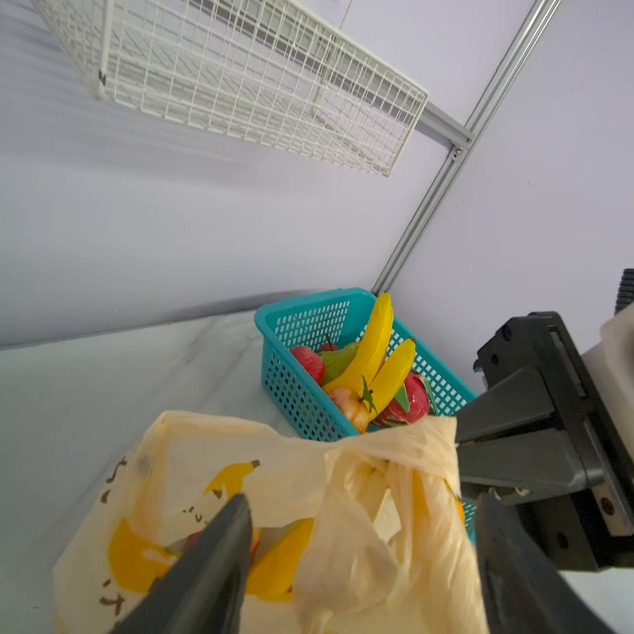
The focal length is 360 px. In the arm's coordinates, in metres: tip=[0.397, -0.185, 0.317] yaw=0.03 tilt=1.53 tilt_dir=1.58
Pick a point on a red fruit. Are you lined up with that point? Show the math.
Red fruit: at (314, 360)
Spot straight below the gripper: below the image
Gap right in the image ≈ 0.031 m
Gap up in the image ≈ 0.326 m
Image right, in the arm's axes = (cos(yaw), sin(yaw)) = (cos(0.03), sin(0.03)) = (1.000, 0.030)
Image up, in the arm's axes = (-sin(yaw), cos(yaw)) = (-0.030, 1.000)
Move = gap right × image right + gap up × image up = 0.031 × (1.000, 0.030) + 0.326 × (-0.030, 1.000) = (0.021, 0.327) m
New position = tip + move = (0.397, -0.185) + (0.021, 0.327) = (0.418, 0.142) m
Distance to move = √(0.021² + 0.327²) = 0.328 m
Lined up (within 0.02 m)? 0.328 ≥ 0.02, so no
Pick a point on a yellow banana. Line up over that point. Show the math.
Yellow banana: at (363, 366)
Spot straight below the gripper: below the image
Gap right in the image ≈ 0.089 m
Gap up in the image ≈ 0.313 m
Image right, in the arm's axes = (cos(yaw), sin(yaw)) = (cos(0.03), sin(0.03)) = (1.000, 0.030)
Image up, in the arm's axes = (-sin(yaw), cos(yaw)) = (-0.030, 1.000)
Move = gap right × image right + gap up × image up = 0.089 × (1.000, 0.030) + 0.313 × (-0.030, 1.000) = (0.080, 0.316) m
New position = tip + move = (0.397, -0.185) + (0.080, 0.316) = (0.477, 0.131) m
Distance to move = √(0.080² + 0.316²) = 0.326 m
Lined up to begin with (within 0.02 m)? 0.326 ≥ 0.02, so no
